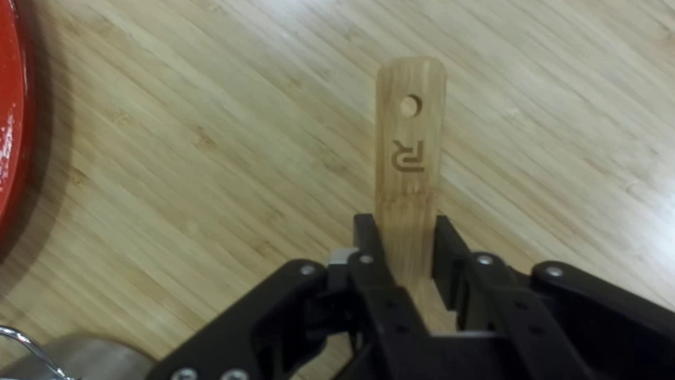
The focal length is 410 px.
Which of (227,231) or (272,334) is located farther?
(227,231)

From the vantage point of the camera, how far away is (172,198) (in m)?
0.20

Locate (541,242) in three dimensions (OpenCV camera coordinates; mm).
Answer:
(94, 24, 189)

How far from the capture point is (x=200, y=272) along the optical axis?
0.673 feet

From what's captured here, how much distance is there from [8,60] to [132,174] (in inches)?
2.93

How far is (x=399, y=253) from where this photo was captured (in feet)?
0.51

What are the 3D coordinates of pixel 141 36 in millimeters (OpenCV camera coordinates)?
(-95, -74, 197)

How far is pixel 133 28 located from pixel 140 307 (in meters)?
0.14

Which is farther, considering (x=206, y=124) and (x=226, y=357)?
(x=206, y=124)

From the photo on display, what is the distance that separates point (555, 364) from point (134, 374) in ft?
0.61

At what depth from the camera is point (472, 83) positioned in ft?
0.61

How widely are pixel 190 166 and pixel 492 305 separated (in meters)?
0.15

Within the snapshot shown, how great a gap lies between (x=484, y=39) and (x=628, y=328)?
0.433 feet

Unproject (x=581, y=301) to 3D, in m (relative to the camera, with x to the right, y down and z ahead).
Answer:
(0.065, 0.030, 0.110)

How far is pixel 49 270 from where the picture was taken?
0.698ft

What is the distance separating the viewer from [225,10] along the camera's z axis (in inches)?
7.59

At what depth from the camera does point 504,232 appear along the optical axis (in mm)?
190

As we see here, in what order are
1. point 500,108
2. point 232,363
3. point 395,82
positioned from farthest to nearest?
1. point 500,108
2. point 395,82
3. point 232,363

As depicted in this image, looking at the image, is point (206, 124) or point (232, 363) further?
point (206, 124)

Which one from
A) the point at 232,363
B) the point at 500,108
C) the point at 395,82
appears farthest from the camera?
the point at 500,108

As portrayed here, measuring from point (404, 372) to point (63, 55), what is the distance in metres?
0.22

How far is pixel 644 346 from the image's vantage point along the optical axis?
0.10 metres

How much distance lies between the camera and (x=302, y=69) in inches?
7.58
